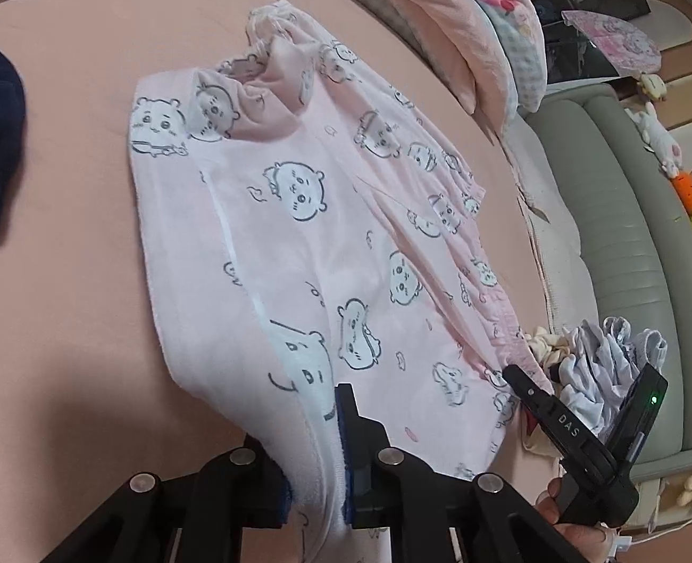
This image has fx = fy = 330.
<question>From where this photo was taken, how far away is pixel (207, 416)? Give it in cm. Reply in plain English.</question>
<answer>Pixel (207, 416) lies at roughly 12.8 cm from the camera.</answer>
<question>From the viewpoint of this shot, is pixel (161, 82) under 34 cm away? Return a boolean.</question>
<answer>true</answer>
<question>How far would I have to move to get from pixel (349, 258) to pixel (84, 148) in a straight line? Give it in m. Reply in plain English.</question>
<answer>Taking depth into account, pixel (349, 258) and pixel (84, 148) are 0.160 m apart.</answer>
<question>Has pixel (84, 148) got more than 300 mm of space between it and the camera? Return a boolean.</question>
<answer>false</answer>
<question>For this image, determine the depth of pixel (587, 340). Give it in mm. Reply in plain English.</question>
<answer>The distance between the lens and pixel (587, 340) is 336 mm.</answer>
